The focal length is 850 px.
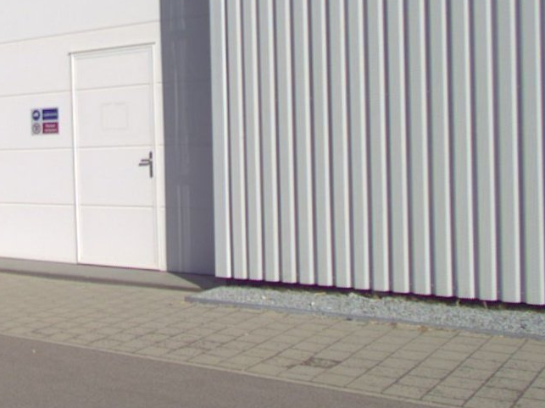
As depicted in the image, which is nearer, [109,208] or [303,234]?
[303,234]

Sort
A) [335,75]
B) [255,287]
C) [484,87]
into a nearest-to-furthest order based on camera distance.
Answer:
1. [484,87]
2. [335,75]
3. [255,287]

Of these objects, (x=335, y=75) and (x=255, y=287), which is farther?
(x=255, y=287)

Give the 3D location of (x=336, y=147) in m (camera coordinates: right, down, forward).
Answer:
(0.46, -0.44, 7.02)

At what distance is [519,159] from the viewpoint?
6.47 m

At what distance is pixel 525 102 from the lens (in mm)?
6405

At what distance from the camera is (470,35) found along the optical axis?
21.2ft

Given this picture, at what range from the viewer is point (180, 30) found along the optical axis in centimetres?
827

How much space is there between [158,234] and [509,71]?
364cm

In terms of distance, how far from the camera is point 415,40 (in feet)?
21.9

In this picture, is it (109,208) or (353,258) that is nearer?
(353,258)

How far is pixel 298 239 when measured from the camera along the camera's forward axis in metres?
7.17

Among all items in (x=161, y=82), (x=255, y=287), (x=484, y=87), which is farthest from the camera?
(x=161, y=82)

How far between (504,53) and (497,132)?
1.76 feet

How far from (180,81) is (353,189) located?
2.24 m

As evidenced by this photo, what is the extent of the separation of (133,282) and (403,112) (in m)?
3.31

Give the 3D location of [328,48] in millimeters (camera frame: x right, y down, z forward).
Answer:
(413, -1190, 6950)

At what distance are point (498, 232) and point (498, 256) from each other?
0.16 meters

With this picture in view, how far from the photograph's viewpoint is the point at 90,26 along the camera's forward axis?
8742mm

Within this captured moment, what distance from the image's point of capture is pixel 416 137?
677 cm

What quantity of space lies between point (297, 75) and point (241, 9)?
750mm

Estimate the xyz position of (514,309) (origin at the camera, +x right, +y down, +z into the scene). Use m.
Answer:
(1.61, 0.70, 6.61)

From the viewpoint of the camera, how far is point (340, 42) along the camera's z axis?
6887mm
